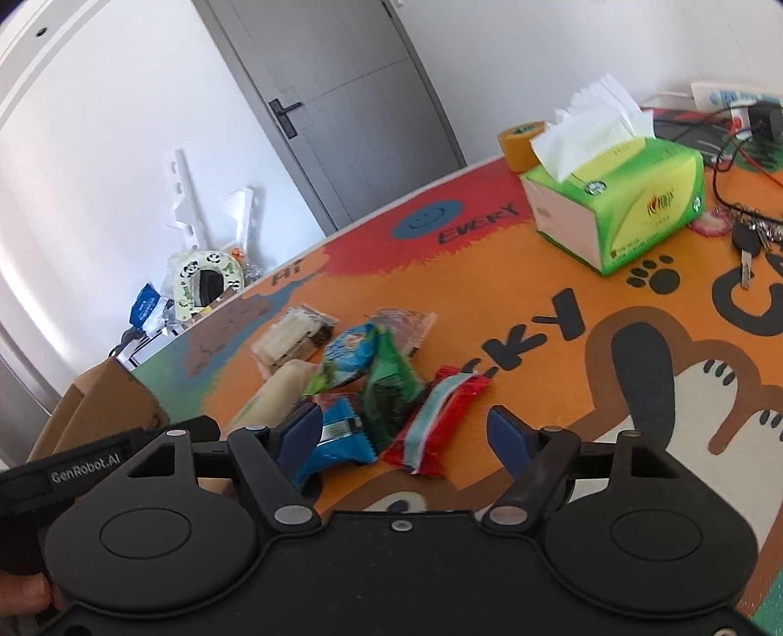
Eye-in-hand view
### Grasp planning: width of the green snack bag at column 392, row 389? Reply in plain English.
Width-wise, the green snack bag at column 392, row 389 comes in at 2.9 centimeters.

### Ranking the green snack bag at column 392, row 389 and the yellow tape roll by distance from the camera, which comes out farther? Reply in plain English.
Between the green snack bag at column 392, row 389 and the yellow tape roll, the object deeper in the scene is the yellow tape roll.

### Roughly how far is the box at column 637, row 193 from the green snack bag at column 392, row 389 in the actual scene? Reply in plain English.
The straight-line distance between the box at column 637, row 193 and the green snack bag at column 392, row 389 is 20.3 centimeters.

